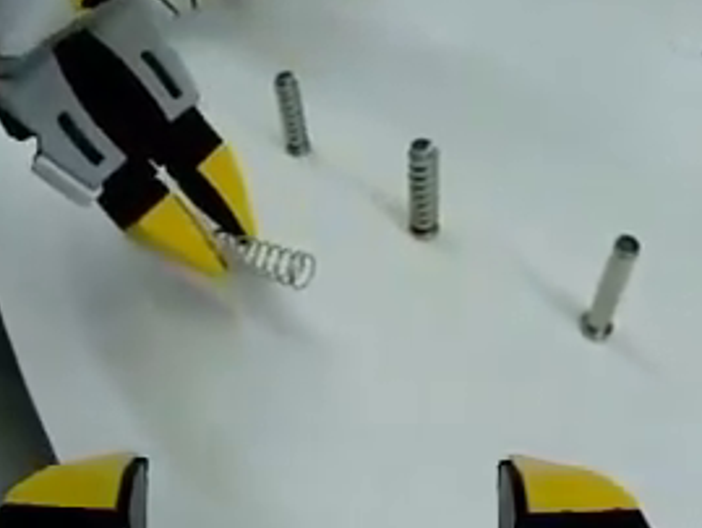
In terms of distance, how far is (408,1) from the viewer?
527 millimetres

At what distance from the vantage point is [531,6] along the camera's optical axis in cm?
50.1

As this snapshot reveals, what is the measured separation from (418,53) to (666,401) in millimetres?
343

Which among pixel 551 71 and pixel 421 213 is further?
pixel 551 71

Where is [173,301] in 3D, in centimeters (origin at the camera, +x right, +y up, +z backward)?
(-9.5, -2.1, -28.8)

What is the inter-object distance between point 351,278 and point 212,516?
13.8 centimetres

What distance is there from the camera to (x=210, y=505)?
0.21 m

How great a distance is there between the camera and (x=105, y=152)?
20.6 centimetres

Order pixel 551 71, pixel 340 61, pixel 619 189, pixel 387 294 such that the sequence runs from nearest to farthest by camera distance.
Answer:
pixel 387 294, pixel 619 189, pixel 551 71, pixel 340 61

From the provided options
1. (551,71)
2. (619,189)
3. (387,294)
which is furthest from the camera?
(551,71)

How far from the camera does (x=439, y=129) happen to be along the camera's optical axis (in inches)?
14.46

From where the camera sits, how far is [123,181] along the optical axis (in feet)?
0.69

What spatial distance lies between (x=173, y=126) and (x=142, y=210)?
1.61 inches

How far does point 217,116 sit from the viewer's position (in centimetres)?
41.0

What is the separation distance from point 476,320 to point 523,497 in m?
0.17

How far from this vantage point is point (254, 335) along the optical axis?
10.59 inches

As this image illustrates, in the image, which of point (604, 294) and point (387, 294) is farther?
point (387, 294)

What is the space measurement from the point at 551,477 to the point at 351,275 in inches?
7.79

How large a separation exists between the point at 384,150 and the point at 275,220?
0.297 feet

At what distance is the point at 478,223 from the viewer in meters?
0.30

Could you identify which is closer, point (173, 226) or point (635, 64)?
point (173, 226)

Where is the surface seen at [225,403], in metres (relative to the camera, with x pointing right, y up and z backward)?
(-0.057, -0.065, -0.245)

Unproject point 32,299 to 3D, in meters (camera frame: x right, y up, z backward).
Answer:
(-0.194, -0.024, -0.299)
